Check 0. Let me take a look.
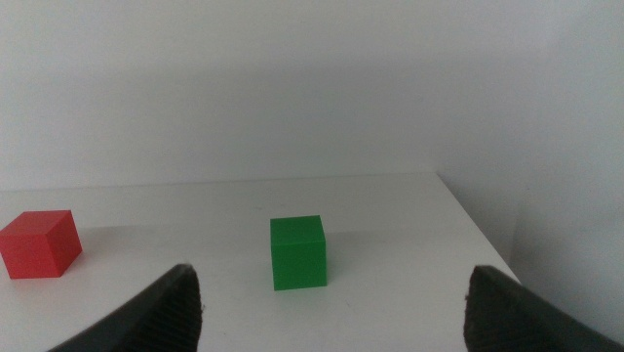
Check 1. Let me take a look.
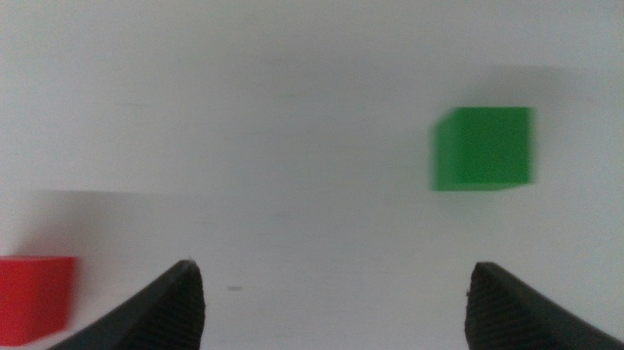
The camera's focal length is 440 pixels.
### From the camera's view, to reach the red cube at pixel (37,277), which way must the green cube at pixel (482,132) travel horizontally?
Left.

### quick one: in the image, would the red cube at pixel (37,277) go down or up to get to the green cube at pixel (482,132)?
Up.

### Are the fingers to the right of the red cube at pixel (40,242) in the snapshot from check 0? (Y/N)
Y.

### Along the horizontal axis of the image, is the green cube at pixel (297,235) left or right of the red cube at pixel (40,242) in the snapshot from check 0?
Right.

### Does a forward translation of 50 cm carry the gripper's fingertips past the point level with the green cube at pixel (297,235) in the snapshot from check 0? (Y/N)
Y.

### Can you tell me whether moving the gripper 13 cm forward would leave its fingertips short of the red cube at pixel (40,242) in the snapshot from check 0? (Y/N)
Y.

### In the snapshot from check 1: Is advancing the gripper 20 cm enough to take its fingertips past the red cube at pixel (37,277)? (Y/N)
Y.

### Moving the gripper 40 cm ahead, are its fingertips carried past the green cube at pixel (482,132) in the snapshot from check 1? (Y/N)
Y.

